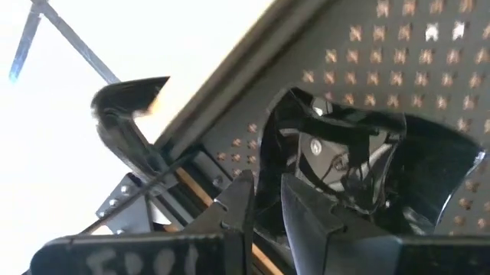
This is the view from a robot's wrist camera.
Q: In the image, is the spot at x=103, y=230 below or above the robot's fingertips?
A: below
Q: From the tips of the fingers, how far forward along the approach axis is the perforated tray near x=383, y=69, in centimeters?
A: approx. 3.7 centimeters
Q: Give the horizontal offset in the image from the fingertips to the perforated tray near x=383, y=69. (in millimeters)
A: right: 61 millimeters
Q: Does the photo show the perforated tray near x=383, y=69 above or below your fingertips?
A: above
